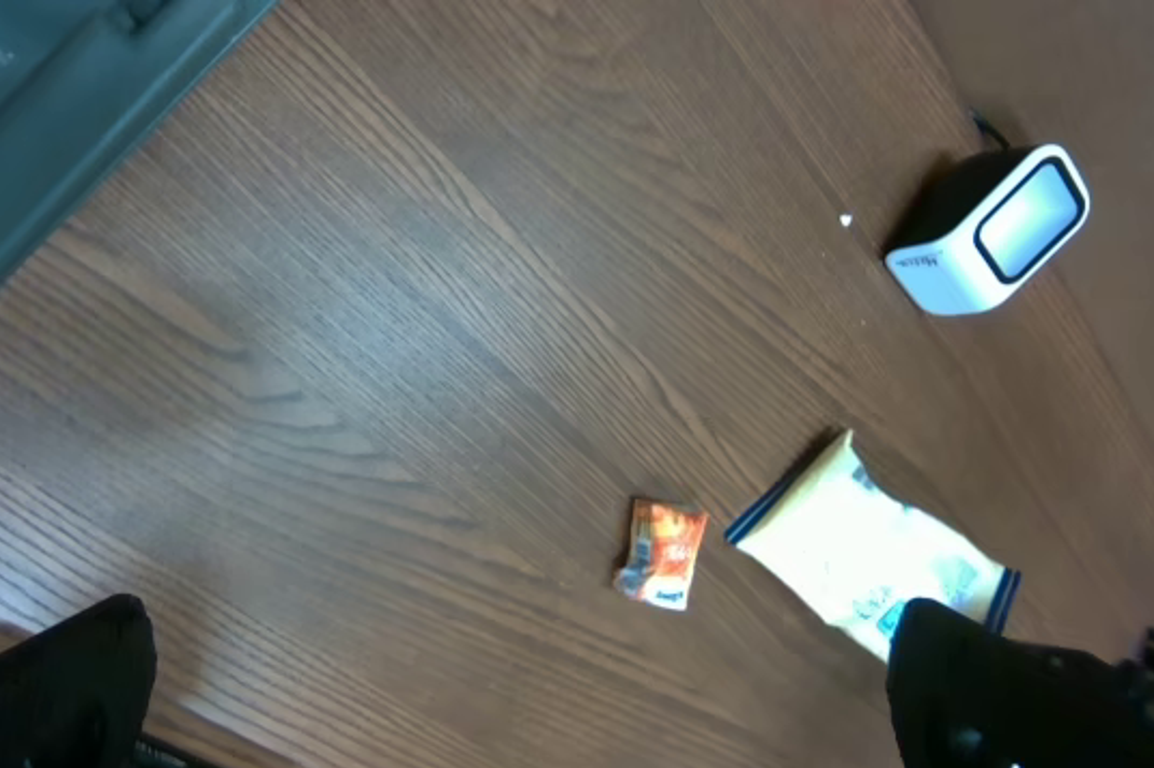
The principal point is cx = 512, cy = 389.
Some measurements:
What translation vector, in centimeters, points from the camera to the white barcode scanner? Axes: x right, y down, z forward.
37.0, -13.4, 52.8
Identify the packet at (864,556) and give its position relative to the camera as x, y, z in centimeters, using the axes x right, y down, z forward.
29.7, 14.1, 58.8
